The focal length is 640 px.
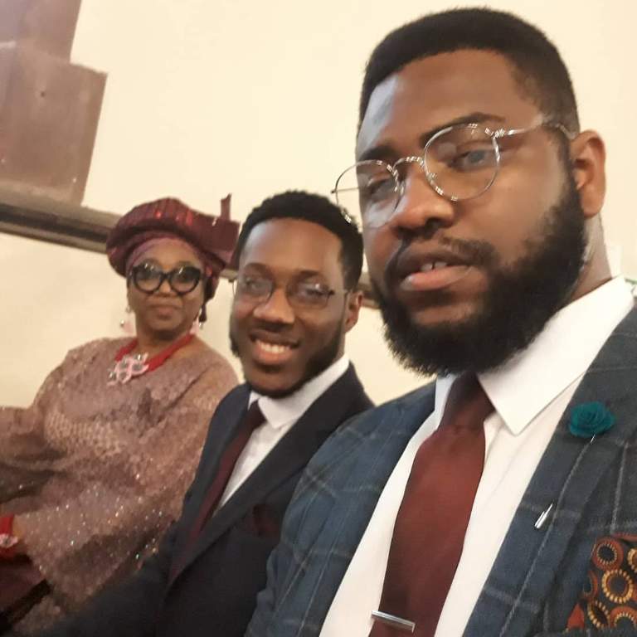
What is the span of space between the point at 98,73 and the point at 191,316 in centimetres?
80

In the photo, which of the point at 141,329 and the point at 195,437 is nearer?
the point at 195,437

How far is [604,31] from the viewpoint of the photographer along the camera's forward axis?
206 cm

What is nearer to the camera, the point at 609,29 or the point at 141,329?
the point at 141,329

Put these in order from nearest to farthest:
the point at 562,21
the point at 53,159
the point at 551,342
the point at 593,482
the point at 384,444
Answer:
1. the point at 593,482
2. the point at 551,342
3. the point at 384,444
4. the point at 53,159
5. the point at 562,21

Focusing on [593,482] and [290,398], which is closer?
[593,482]

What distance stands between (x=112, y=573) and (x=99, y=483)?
0.16 m

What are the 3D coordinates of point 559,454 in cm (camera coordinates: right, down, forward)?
(19, 11, 50)

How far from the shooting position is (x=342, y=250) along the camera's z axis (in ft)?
3.62

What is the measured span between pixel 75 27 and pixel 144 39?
18 cm

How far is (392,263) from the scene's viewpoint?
64 centimetres

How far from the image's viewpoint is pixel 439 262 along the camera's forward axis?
0.60 m

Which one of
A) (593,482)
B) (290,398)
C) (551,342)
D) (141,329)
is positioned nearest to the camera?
(593,482)

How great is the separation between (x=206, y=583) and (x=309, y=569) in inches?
11.0

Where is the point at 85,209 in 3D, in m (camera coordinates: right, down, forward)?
(-0.59, -0.28, 1.64)

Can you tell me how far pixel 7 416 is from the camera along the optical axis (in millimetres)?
1357

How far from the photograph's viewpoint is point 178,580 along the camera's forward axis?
887 millimetres

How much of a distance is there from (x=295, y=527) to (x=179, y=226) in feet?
2.64

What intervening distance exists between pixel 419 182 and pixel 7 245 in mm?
1342

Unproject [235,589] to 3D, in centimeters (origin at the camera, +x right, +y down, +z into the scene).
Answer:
(-11, 35, 83)

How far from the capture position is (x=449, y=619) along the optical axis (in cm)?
50

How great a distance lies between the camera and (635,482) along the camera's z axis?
0.47 metres

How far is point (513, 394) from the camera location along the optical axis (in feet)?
1.87
